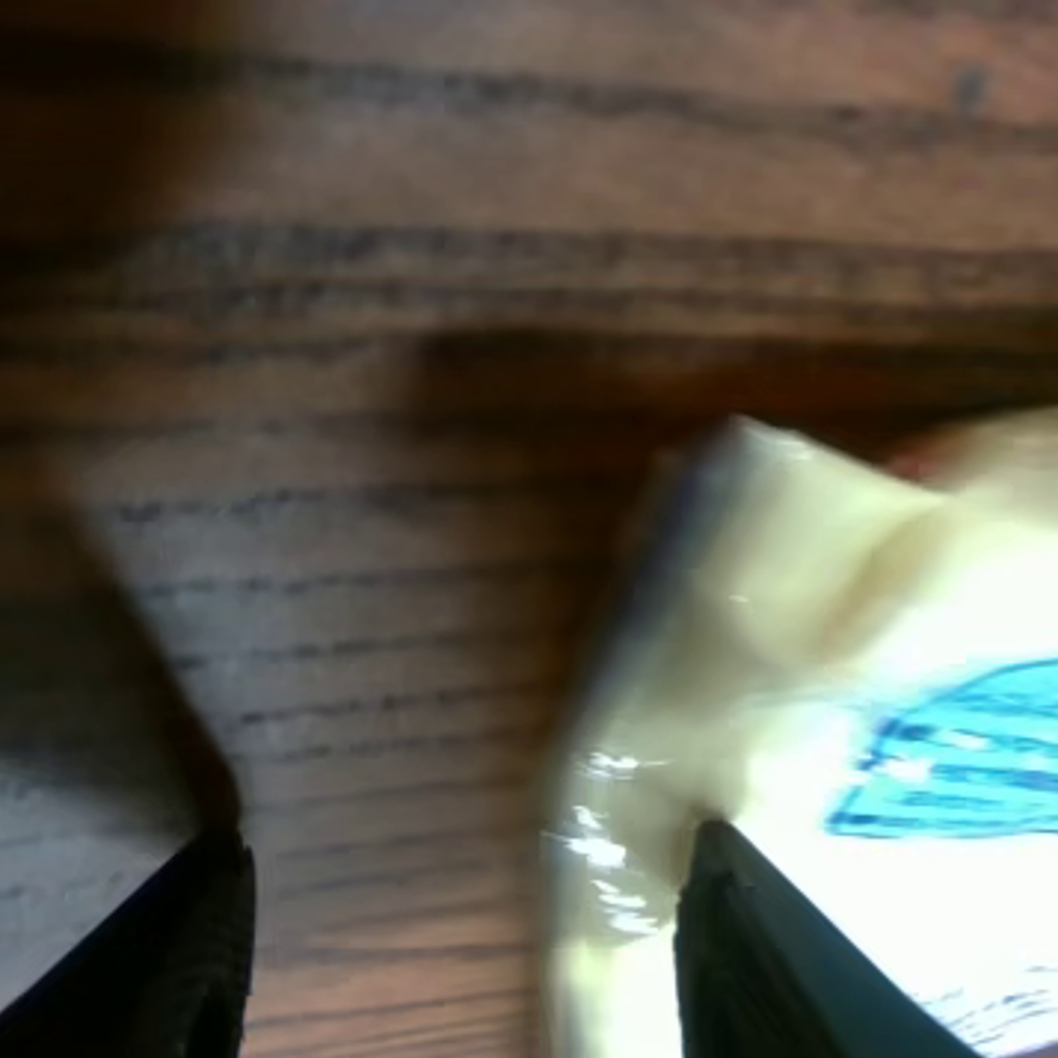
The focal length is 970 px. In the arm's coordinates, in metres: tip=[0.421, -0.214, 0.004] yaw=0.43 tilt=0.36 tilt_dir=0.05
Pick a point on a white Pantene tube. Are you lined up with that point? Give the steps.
White Pantene tube: pixel (1009, 680)
Spot straight below the gripper: (407, 800)
Gap right in the image ≈ 0.060 m
Gap up in the image ≈ 0.014 m
Image right, in the arm's axes = (cos(yaw), sin(yaw)) = (cos(0.43), sin(0.43)) = (0.909, 0.417)
Image up, in the arm's axes = (-sin(yaw), cos(yaw)) = (-0.417, 0.909)
Move = gap right × image right + gap up × image up = 0.060 × (0.909, 0.417) + 0.014 × (-0.417, 0.909) = (0.049, 0.038) m
New position = tip + move = (0.421, -0.214) + (0.049, 0.038) = (0.470, -0.176) m
Distance to move = √(0.049² + 0.038²) = 0.062 m
Lined up (within 0.02 m)? 0.062 ≥ 0.02, so no
